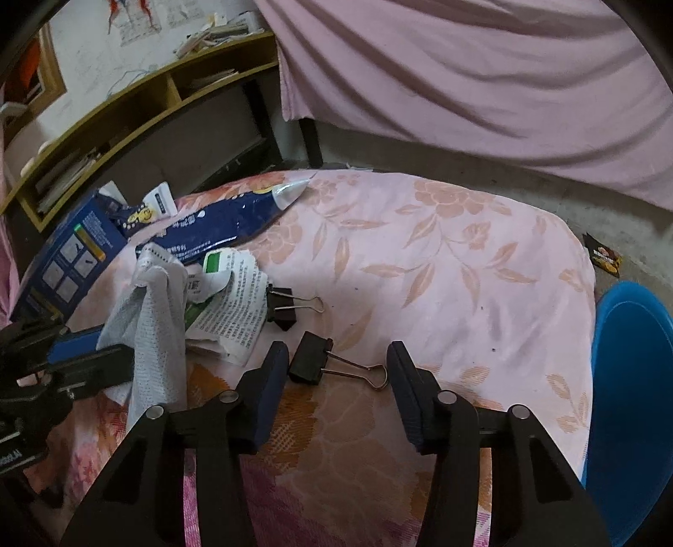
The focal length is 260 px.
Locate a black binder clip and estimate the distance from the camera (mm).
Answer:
(313, 362), 117 mm

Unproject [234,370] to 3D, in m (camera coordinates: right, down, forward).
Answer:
(-0.051, 0.047, 0.121)

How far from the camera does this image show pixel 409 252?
0.159 meters

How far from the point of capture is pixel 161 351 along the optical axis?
0.082 m

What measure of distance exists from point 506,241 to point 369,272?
0.310 ft

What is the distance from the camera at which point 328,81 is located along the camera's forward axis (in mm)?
710

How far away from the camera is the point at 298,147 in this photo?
47.32 inches

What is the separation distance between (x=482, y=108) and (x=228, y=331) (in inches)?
33.53

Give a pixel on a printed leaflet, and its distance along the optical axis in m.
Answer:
(236, 303), 0.146 m

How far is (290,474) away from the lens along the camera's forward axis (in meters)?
0.084

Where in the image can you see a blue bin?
(631,404)

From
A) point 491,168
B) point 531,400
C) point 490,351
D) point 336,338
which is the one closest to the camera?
point 531,400

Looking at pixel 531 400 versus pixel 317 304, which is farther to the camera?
pixel 317 304

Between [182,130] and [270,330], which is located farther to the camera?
[182,130]

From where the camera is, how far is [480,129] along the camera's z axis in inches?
23.78

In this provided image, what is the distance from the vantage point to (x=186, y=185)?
0.979 meters

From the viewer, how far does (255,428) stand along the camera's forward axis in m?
0.067

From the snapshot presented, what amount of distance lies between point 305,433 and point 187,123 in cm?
122.5

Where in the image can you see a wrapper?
(604, 259)

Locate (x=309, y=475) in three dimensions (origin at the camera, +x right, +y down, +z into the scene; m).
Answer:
(-0.010, 0.080, 0.084)

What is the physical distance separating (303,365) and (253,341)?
0.035 m
